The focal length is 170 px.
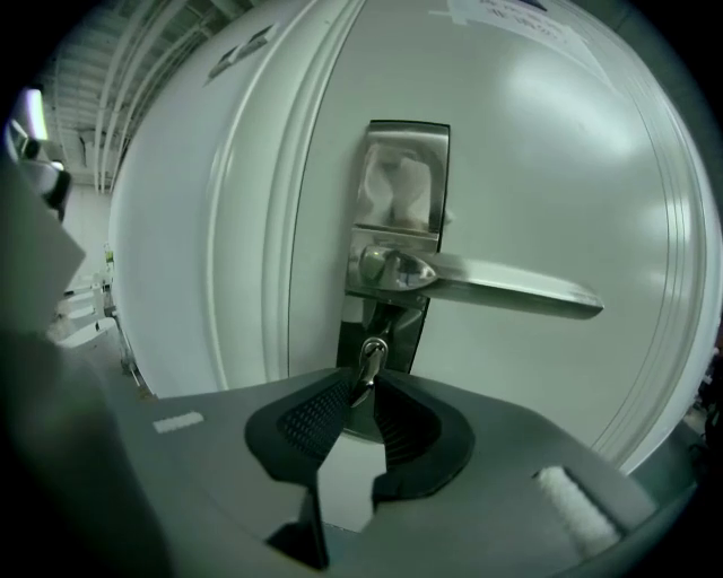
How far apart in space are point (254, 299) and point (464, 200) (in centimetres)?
20.7

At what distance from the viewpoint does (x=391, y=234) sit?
121mm

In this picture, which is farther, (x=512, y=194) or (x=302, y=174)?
(x=302, y=174)

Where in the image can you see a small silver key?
[368,362]

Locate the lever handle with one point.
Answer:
[498, 287]

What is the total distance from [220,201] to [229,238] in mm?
44

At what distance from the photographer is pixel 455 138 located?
97 mm

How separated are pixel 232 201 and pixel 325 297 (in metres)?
0.141

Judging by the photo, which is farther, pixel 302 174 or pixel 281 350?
pixel 281 350

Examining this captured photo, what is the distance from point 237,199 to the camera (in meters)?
0.137

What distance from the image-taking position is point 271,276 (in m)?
0.150

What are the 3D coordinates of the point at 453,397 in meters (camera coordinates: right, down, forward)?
(0.039, 0.047, 0.061)

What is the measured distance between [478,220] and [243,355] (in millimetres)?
273

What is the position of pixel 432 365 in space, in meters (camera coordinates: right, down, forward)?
(0.059, 0.067, 0.133)

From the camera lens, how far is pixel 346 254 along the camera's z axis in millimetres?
133

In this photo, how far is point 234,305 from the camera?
0.161m

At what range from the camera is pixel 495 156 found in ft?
0.298

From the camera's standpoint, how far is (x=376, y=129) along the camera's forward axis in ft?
0.337

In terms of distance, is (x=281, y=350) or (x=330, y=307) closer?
(x=330, y=307)
